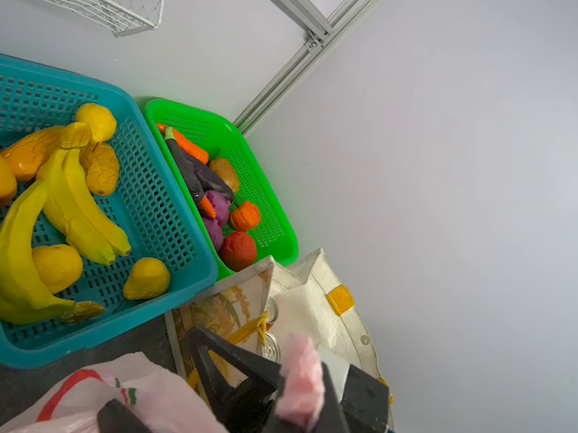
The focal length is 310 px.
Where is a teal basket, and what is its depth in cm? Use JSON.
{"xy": [30, 97], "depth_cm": 42.4}
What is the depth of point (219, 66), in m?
0.625
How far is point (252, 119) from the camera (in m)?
0.790
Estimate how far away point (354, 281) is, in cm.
70.4
